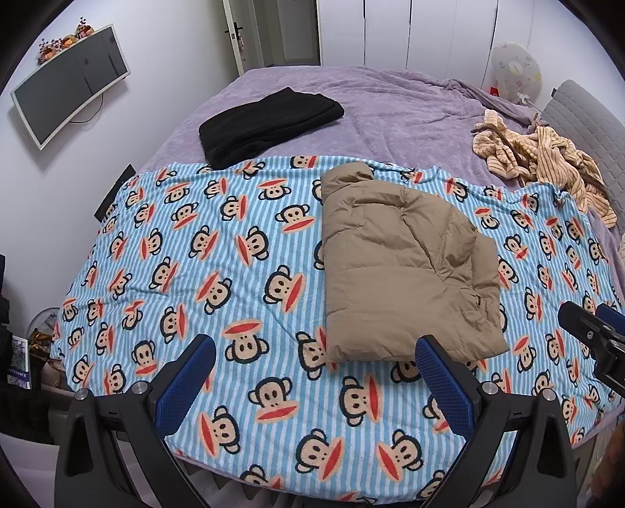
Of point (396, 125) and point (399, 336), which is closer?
point (399, 336)

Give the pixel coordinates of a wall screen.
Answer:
(66, 86)

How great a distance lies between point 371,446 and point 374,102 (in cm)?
106.9

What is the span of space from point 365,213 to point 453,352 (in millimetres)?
247

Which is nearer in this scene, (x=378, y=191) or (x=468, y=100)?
(x=378, y=191)

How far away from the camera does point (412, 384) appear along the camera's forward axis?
33.0cm

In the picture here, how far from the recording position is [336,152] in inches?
24.41

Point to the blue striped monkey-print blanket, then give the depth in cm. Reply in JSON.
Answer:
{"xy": [195, 273], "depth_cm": 44.5}

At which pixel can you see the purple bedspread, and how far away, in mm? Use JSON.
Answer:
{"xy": [390, 109], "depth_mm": 750}

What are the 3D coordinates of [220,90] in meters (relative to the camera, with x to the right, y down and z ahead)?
(-0.871, -1.629, 1.660)

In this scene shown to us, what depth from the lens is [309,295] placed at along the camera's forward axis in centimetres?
42.0

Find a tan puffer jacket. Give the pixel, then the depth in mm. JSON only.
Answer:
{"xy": [406, 257], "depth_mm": 326}

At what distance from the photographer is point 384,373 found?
345 mm

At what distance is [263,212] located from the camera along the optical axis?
509mm

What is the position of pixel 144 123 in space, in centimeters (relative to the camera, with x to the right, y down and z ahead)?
(-113.1, -95.2, 108.9)

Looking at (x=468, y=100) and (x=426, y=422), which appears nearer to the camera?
(x=426, y=422)

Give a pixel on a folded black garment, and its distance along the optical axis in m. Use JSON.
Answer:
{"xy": [270, 125], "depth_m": 0.617}

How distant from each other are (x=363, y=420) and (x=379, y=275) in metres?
0.22

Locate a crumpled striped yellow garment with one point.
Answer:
(547,156)

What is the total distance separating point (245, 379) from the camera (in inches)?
13.83

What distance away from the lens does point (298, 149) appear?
2.102ft

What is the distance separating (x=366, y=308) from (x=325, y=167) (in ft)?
1.33

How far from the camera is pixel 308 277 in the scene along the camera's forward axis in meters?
0.44
